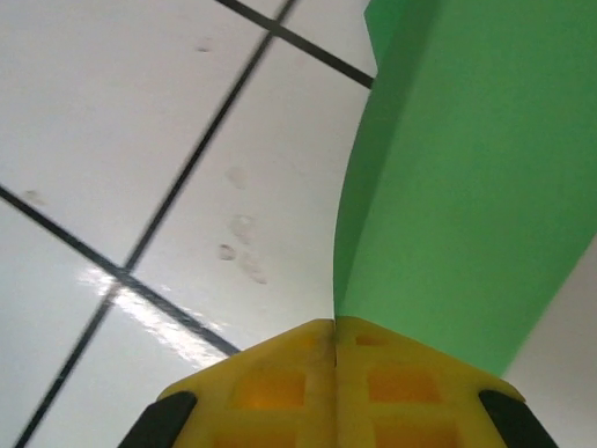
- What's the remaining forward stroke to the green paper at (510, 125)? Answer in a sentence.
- Moving straight along its axis, the tool tip reaches the level of the green paper at (510, 125) after 2.7in.
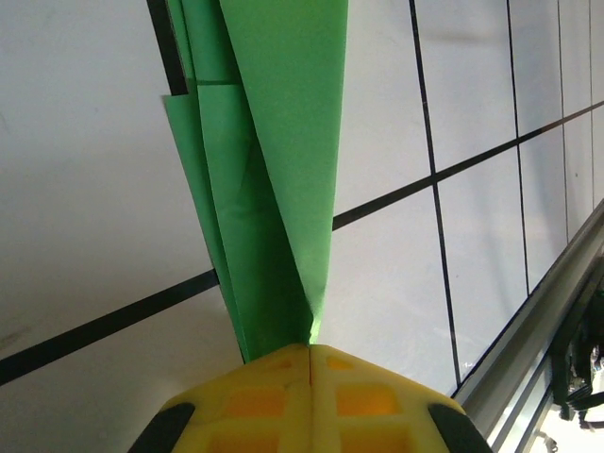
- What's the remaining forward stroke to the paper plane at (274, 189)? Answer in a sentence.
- Moving straight along its axis, the tool tip reaches the level of the paper plane at (274, 189) after 0.5in.
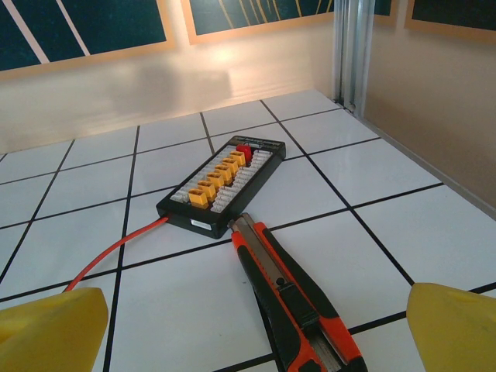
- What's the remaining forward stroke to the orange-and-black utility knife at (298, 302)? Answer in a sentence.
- Moving straight along its axis, the tool tip reaches the level of the orange-and-black utility knife at (298, 302) after 2.5in.
